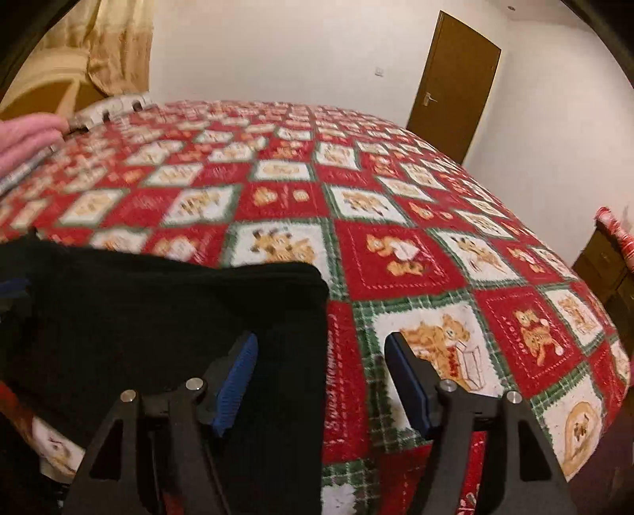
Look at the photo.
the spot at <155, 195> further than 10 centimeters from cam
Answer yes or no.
Yes

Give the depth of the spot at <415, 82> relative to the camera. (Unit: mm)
1713 millimeters

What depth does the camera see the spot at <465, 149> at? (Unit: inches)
87.8 inches

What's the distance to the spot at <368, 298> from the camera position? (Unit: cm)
15.6 centimeters

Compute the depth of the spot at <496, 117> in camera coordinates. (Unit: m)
1.701 meters

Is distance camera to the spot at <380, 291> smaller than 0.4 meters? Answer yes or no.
Yes

